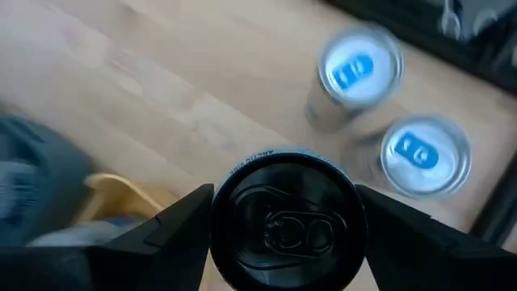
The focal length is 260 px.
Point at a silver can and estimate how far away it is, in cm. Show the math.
Location: (361, 61)
Opposite edges: (329, 42), (369, 107)
Size in the image = sqrt((369 - 329)**2 + (107 - 42)**2) = 76 px
Actual size ~ 5.0 cm
Depth = focal length * actual size / size in the image = 260 * 5.0 / 76 = 17.1 cm
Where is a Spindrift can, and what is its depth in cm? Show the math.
Location: (287, 231)
Opposite edges: (212, 220), (365, 220)
Size in the image = 365 - 212 = 153 px
Actual size ~ 5.3 cm
Depth = focal length * actual size / size in the image = 260 * 5.3 / 153 = 9.0 cm
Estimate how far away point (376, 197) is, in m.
0.090
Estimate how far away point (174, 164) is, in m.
0.312
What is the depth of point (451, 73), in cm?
28.0
